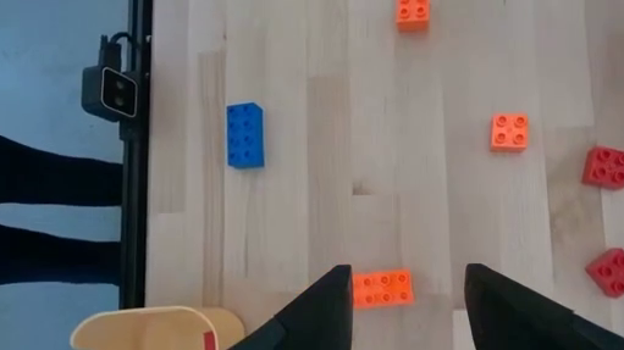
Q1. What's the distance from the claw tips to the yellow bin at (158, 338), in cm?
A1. 40.5cm.

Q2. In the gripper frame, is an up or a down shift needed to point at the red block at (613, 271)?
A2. Down.

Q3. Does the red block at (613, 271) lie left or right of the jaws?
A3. Right.

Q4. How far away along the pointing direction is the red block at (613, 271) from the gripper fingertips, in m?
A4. 0.208m.

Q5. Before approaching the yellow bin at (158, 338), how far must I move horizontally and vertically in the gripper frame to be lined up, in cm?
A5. 23.6cm left; 21.4cm down.

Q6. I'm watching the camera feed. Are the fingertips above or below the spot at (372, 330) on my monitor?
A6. Above.

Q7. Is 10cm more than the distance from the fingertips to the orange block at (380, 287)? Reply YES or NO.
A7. NO.

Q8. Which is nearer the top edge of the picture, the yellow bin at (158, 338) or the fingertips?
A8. The fingertips.

